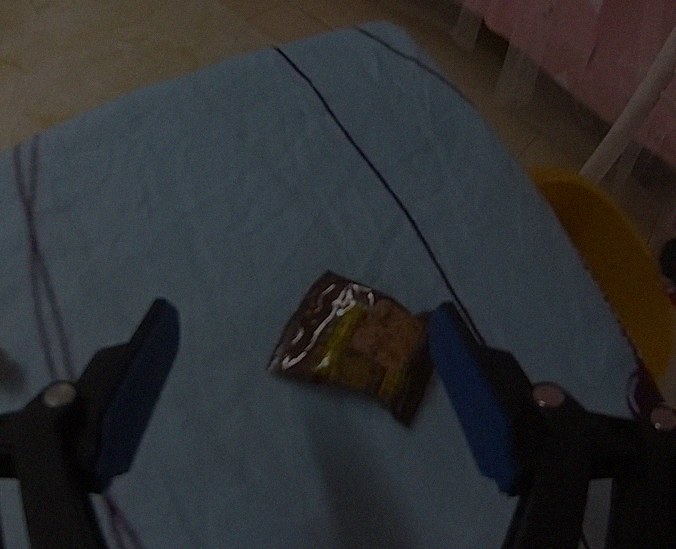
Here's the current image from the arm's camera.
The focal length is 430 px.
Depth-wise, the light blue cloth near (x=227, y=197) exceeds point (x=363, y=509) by 0.044 m.
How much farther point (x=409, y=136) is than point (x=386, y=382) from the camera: 0.055 m.
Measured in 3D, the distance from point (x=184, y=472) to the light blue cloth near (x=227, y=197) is 0.122 m.
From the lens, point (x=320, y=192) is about 0.198 m away.
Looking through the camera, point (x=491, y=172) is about 0.210 m away.
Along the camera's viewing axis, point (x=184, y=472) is 0.148 m out.
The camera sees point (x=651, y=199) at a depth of 1.174 m.
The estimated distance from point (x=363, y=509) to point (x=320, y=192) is 0.139 m.
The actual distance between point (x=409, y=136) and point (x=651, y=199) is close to 1.412 m.
